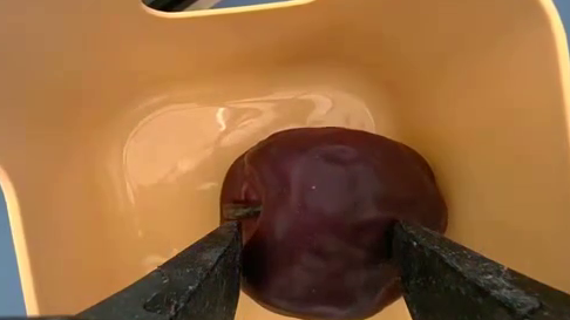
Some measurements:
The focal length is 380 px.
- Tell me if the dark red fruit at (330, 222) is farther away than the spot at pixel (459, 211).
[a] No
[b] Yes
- a
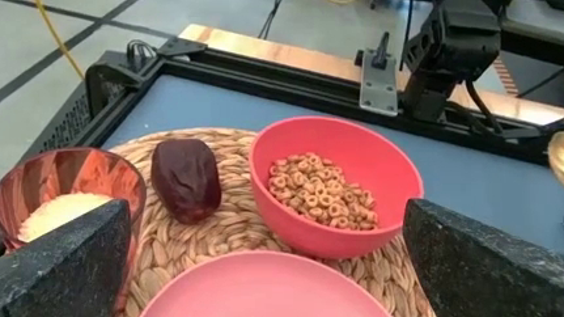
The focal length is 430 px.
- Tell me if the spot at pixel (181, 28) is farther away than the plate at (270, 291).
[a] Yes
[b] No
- a
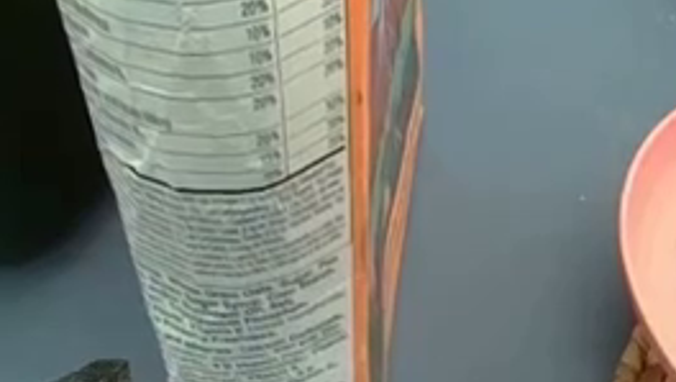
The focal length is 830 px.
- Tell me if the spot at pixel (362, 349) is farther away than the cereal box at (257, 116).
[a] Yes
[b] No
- a
